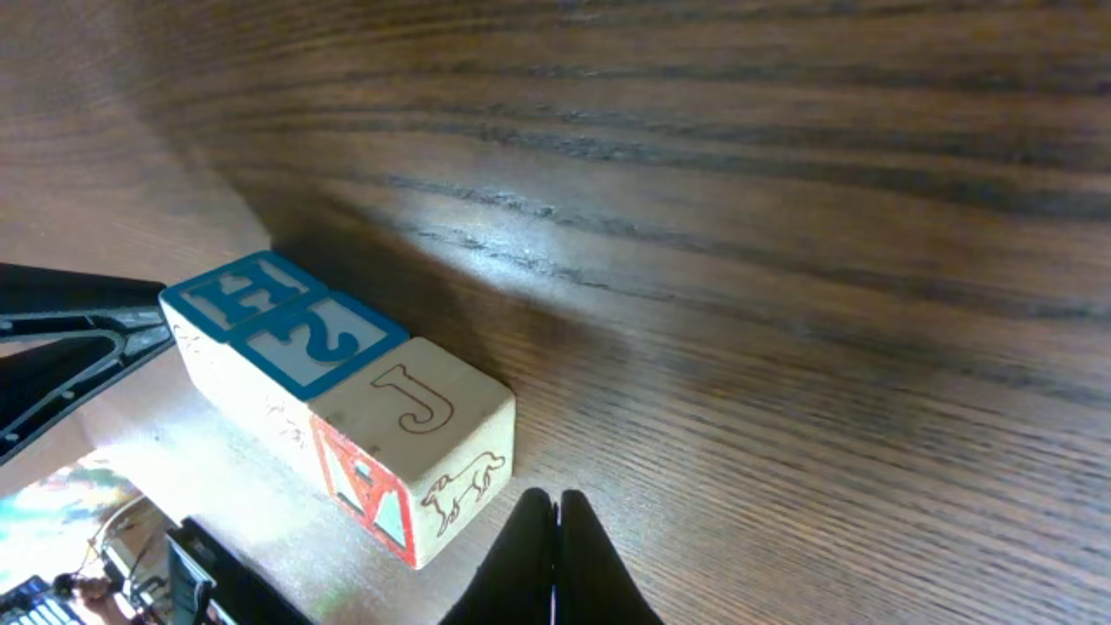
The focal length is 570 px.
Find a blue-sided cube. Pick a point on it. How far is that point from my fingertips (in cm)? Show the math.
Where the fingertips would meet: pixel (549, 517), depth ≈ 9.5 cm
Blue-sided cube: pixel (236, 296), depth ≈ 13.8 cm
Forward = object depth - fingertip depth = 13.8 - 9.5 = 4.3 cm
Right of the fingertips ≈ -7.7 cm
Down from the fingertips ≈ -3.8 cm
Distance = sqrt(forward^2 + right^2 + down^2) = sqrt(4.3^2 + (-7.7)^2 + (-3.8)^2) = 9.6 cm
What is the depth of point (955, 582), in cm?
7.8
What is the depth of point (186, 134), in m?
0.158
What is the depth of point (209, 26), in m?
0.127
